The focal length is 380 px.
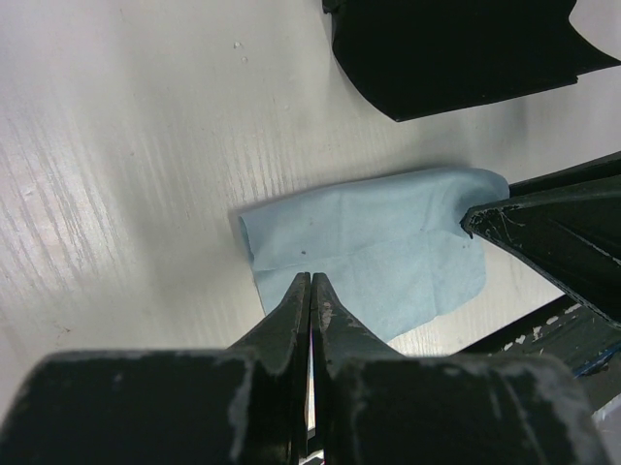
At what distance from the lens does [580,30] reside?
23.0 centimetres

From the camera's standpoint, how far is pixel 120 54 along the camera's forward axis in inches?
5.26

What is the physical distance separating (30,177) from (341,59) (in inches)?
5.06

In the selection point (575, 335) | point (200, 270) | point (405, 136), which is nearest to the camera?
point (200, 270)

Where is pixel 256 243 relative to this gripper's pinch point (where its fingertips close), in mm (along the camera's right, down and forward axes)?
(-24, -14, 20)

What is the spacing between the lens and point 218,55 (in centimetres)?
14.7

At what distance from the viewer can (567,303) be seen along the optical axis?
28.1 centimetres

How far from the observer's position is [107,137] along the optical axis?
13.7cm

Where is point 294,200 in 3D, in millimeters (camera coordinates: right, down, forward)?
(-10, -14, 172)

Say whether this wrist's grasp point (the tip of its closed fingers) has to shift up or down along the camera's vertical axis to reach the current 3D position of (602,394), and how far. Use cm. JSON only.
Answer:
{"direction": "down", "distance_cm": 12.2}

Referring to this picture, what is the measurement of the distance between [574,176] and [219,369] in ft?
0.615

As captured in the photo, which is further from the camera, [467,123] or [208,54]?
[467,123]

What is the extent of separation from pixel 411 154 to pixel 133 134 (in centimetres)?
13.0

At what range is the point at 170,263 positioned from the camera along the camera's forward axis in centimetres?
15.5

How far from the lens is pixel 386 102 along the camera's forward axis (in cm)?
15.1

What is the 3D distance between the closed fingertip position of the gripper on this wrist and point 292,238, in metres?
0.032

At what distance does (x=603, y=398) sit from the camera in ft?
1.066

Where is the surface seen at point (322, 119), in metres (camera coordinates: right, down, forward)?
(0.003, -0.051, 0.171)

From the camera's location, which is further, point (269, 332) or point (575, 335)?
point (575, 335)

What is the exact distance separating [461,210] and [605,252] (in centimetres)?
7.0

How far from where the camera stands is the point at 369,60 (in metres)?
0.167

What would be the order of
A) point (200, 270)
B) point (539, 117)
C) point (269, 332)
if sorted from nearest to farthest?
point (269, 332), point (200, 270), point (539, 117)

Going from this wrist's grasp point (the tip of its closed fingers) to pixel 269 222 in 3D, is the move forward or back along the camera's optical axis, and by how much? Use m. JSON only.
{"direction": "forward", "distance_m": 0.020}

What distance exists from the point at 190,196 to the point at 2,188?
6.1 cm

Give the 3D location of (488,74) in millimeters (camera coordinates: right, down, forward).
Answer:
(78, -72, 170)

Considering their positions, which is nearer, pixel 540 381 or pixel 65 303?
pixel 540 381

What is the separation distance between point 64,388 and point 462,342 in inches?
9.68
